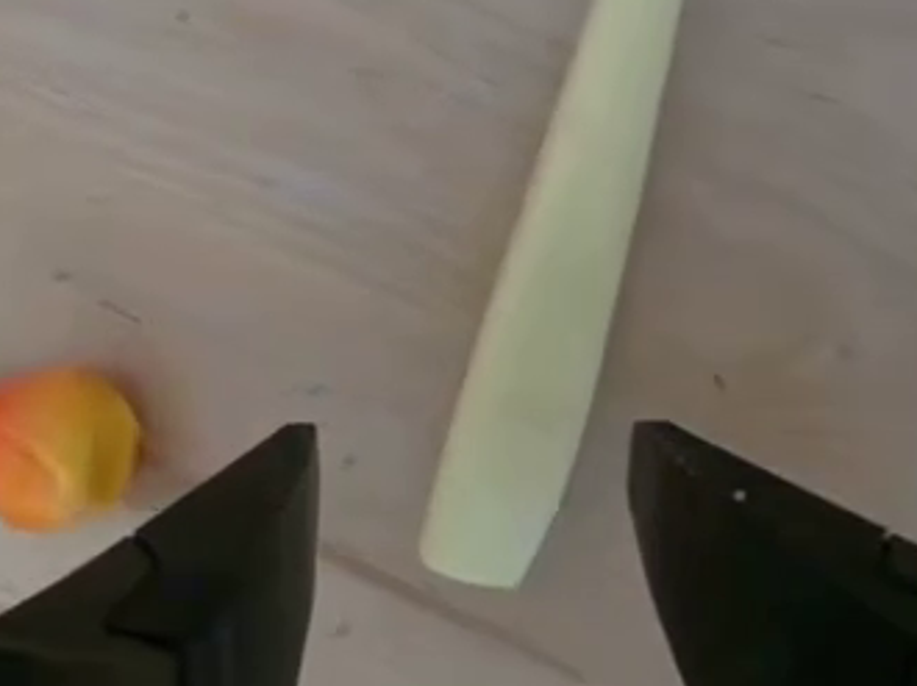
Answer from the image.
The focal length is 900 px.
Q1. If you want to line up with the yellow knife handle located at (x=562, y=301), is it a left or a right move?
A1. Right.

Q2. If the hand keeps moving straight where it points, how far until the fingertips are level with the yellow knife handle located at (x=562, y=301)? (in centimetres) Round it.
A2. 3 cm.

